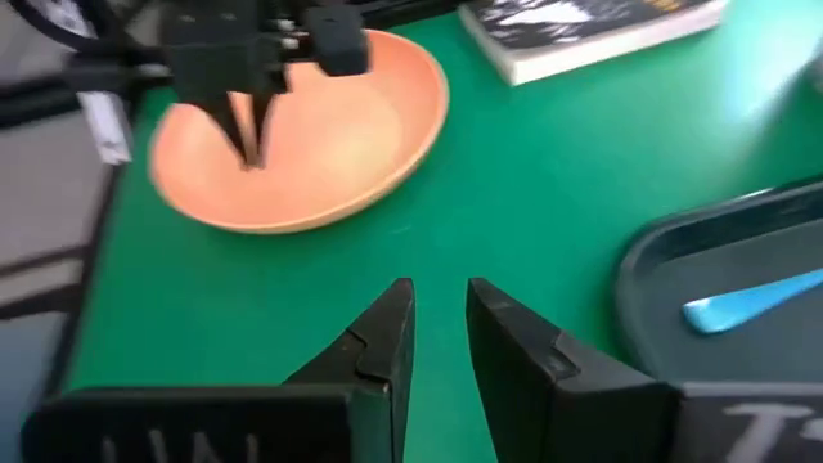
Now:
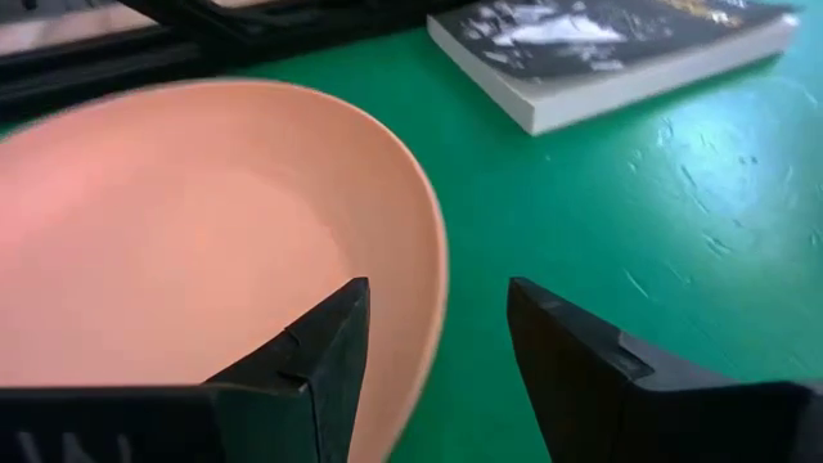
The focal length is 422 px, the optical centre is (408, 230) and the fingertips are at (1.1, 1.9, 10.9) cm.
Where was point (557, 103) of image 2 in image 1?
[533, 64]
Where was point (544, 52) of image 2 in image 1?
[532, 29]
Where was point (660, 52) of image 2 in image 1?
[610, 28]
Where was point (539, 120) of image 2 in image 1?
[518, 76]
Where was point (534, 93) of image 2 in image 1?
[519, 57]
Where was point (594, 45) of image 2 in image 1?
[568, 24]
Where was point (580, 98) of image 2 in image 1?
[549, 61]
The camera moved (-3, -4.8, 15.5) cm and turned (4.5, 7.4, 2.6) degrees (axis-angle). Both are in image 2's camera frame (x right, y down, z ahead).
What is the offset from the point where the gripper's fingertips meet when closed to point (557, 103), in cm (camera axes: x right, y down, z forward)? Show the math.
In image 1: (533, 64)
Lens distortion: small
Without the rotation = (533, 64) rotated by (-4.5, -7.4, -2.6) degrees = (467, 101)
Disparity in x = 467 - 557 = -90 px
Pixels from centre = 467 - 408 = 59 px
Depth = (focal length * move right - pixels from centre * move ahead) / disparity = (422 * (-3) - 59 * 15.5) / (-90) = (-1266 - 914.5) / (-90) = -2180.5 / (-90) = 24.2 cm
Right of the camera = (x - centre x) * depth / focal length = (557 - 408) * 24.2 / 422 = 8.5 cm
Down from the camera = (y - centre y) * depth / focal length = (103 - 230) * 24.2 / 422 = -7.3 cm
From the fingertips = (right, down, depth) - fingertips = (8.5, -7.3, 24.2) - (1.1, 1.9, 10.9) = (7.4, -9.2, 13.3) cm
Between the fingers? no
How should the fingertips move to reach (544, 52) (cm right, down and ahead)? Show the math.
In image 1: (532, 29)
Lens distortion: small
Without the rotation = (532, 29) rotated by (-4.5, -7.4, -2.6) degrees = (464, 69)
Disparity in x = 464 - 544 = -80 px
Pixels from centre = 464 - 408 = 56 px
Depth = (focal length * move right - pixels from centre * move ahead) / disparity = (422 * (-3) - 56 * 15.5) / (-80) = (-1266 - 868) / (-80) = -2134 / (-80) = 26.7 cm
Right of the camera = (x - centre x) * depth / focal length = (544 - 408) * 26.7 / 422 = 8.6 cm
Down from the camera = (y - centre y) * depth / focal length = (52 - 230) * 26.7 / 422 = -11.3 cm
From the fingertips = (right, down, depth) - fingertips = (8.6, -11.3, 26.7) - (1.1, 1.9, 10.9) = (7.5, -13.2, 15.8) cm
Between the fingers? no
